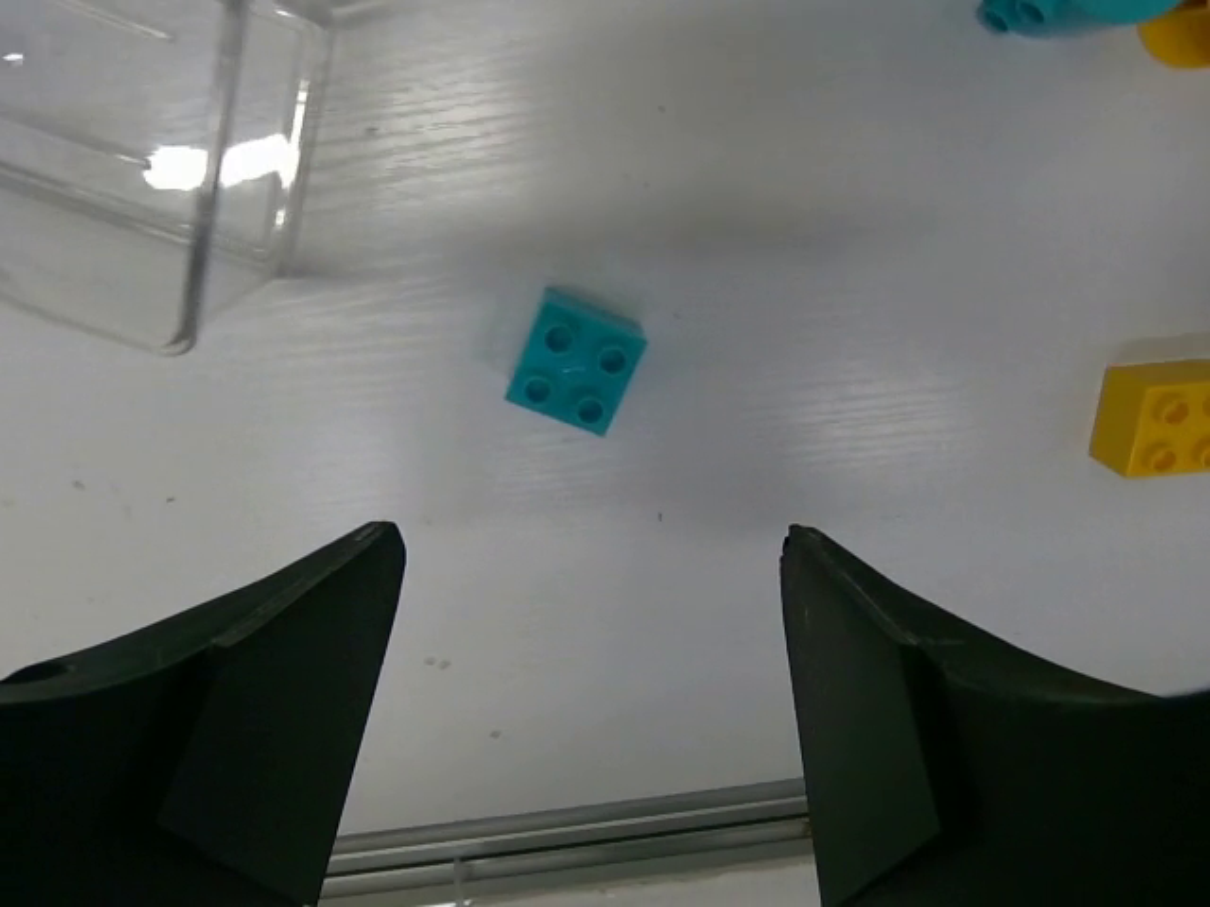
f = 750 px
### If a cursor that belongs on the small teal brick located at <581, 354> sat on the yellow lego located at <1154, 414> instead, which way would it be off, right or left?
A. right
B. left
A

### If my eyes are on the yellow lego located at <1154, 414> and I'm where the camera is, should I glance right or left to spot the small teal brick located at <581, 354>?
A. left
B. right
A

